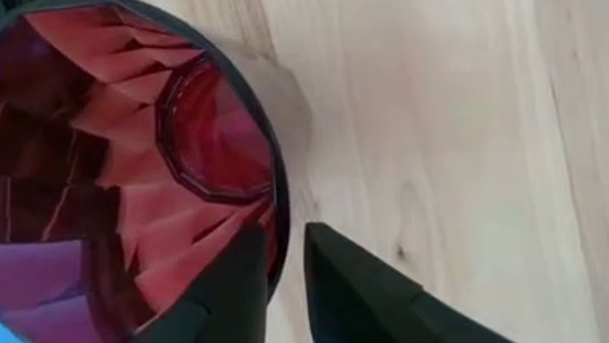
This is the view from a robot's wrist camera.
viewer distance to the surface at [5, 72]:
11.8 cm.
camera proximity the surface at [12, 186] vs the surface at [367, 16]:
The surface at [12, 186].
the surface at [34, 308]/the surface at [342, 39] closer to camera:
The surface at [34, 308].
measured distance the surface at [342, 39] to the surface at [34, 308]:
14.8 cm.
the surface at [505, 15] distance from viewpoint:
19.7 cm.
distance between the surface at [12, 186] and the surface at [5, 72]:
3.1 cm.
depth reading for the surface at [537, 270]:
21.6 cm.
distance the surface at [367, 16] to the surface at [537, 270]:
11.9 cm.
